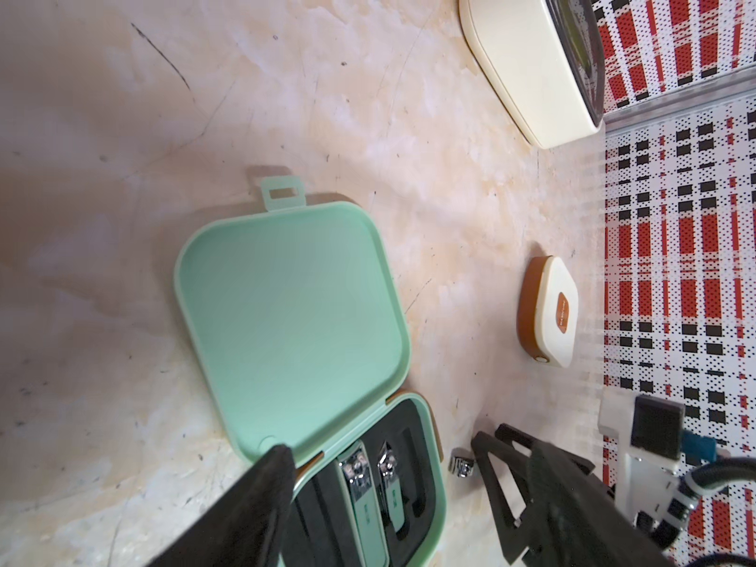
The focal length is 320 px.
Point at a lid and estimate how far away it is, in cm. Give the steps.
Position in the image: (284, 282)
Edges: (259, 214), (337, 436)
Apparent size = √((337 - 259)² + (436 - 214)²) = 235 px
Real size ≈ 10.7 cm
Depth = focal length × real size / apparent size = 320 × 10.7 / 235 = 14.6 cm
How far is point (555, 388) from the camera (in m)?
0.419
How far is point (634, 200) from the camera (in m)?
0.687
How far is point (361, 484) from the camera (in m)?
0.165
